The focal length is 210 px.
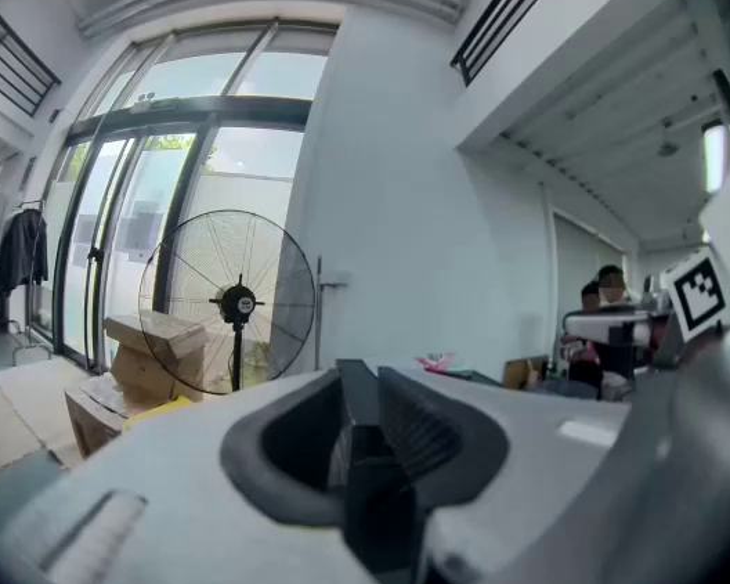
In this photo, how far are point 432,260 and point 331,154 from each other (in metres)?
0.948

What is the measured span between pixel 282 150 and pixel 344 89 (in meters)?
0.686

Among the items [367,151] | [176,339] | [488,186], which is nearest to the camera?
[176,339]

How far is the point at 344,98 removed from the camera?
113.6cm

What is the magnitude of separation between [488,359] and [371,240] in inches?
49.31

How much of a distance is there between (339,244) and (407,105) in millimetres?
1262

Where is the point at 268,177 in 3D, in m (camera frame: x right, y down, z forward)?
(-0.736, -0.869, 1.359)

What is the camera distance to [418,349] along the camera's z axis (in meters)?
1.316

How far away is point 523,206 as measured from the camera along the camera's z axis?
1.533 meters

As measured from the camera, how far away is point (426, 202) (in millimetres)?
1298

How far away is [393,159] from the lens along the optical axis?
1.233 m

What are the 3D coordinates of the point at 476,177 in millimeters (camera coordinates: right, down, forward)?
(891, -874, 1398)

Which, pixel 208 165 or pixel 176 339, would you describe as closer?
pixel 176 339

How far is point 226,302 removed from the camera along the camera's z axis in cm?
76.5

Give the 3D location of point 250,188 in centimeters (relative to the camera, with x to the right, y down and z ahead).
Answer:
(-86.4, -77.0, 132.9)

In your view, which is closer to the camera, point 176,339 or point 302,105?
point 176,339

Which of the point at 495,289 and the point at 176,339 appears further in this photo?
the point at 495,289

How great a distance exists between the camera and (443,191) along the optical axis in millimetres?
1327

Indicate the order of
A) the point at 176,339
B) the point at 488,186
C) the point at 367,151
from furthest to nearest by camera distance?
the point at 488,186, the point at 367,151, the point at 176,339

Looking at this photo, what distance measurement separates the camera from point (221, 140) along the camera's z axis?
1247 millimetres

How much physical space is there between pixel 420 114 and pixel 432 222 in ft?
3.011

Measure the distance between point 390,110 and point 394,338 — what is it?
1.631 m

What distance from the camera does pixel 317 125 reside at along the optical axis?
3.624ft
